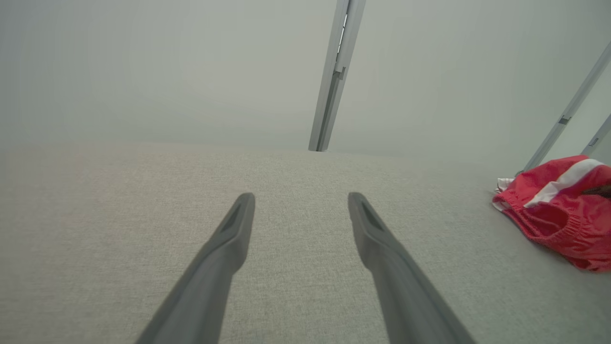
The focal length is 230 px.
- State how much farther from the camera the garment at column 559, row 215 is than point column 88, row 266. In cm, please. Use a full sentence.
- The offset in depth of the garment at column 559, row 215 relative to point column 88, row 266 is 11.4 centimeters.
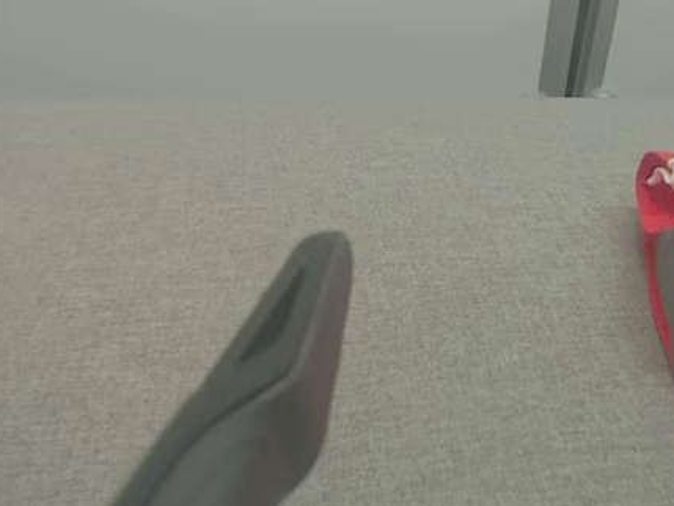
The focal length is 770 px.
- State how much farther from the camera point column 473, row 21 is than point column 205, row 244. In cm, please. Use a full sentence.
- The offset in depth of point column 473, row 21 relative to point column 205, row 244 is 34.2 centimeters.
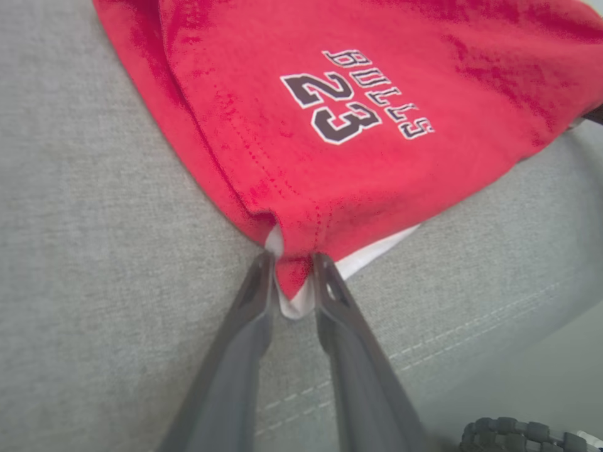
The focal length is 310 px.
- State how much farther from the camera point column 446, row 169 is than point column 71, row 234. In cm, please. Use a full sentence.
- The offset in depth of point column 446, row 169 relative to point column 71, row 234 is 5.7 centimeters.
